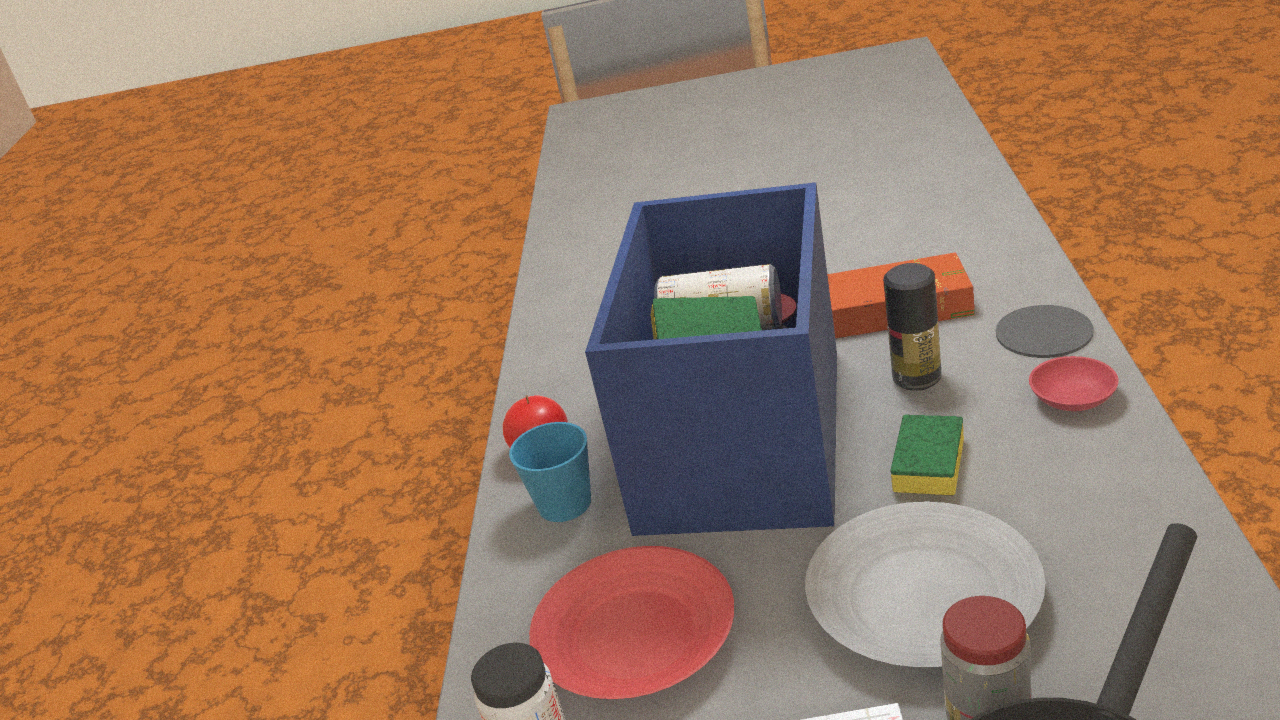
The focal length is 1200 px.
lens-to-jar near (984, 656) distance: 0.86 m
lens-to-cup near (558, 483) distance: 1.20 m
lens-to-can near (913, 326) distance: 1.26 m
lens-to-pixel (533, 489) distance: 1.21 m
lens-to-plate near (916, 577) distance: 1.07 m
lens-to-pixel (1259, 203) distance: 2.85 m
pixel (779, 334) depth (from camera): 1.04 m
farther target (pixel (412, 383), pixel (594, 642)): pixel (412, 383)
